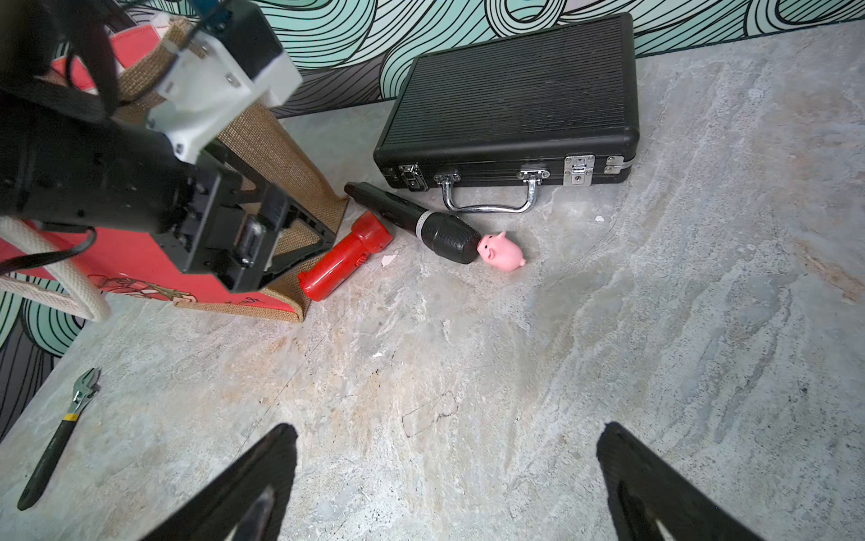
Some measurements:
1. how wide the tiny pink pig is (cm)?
4.4
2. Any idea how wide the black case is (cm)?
28.9
